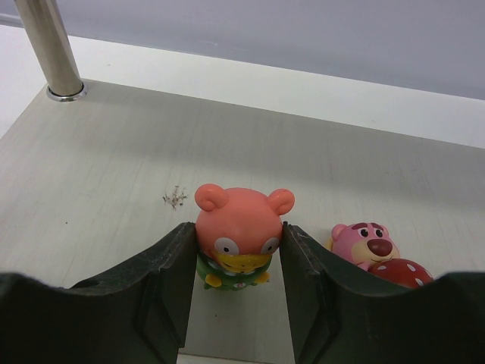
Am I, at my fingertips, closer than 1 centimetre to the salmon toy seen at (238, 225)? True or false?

False

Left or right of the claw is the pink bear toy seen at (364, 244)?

Right

